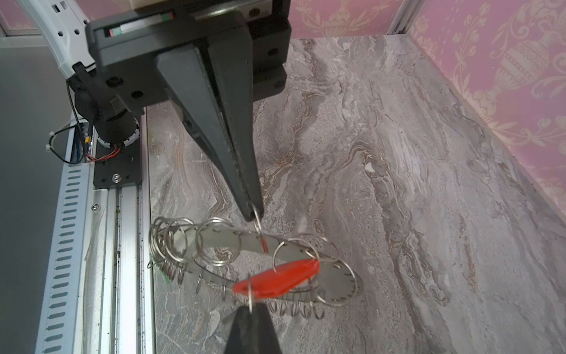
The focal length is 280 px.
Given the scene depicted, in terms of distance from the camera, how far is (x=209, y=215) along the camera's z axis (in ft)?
1.418

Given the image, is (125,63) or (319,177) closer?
(125,63)

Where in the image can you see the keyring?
(340, 283)

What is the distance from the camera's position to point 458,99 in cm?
71.0

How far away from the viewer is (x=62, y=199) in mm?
392

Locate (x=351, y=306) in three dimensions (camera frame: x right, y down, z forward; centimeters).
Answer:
(9.0, 16.3, 41.3)

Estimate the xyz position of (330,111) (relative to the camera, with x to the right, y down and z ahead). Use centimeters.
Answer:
(9.6, -13.0, 60.3)

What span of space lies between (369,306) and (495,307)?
0.191 meters

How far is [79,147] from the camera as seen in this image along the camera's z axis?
0.438m

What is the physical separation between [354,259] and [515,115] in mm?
488

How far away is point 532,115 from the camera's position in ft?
2.035

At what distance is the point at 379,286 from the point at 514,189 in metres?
0.359

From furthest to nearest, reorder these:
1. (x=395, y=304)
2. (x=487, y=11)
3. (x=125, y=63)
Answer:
1. (x=487, y=11)
2. (x=395, y=304)
3. (x=125, y=63)

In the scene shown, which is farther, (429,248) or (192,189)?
(429,248)

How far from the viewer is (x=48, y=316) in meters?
0.323

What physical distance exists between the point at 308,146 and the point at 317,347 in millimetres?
302

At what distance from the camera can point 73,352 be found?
0.314 metres

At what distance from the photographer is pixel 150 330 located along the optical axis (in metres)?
0.343
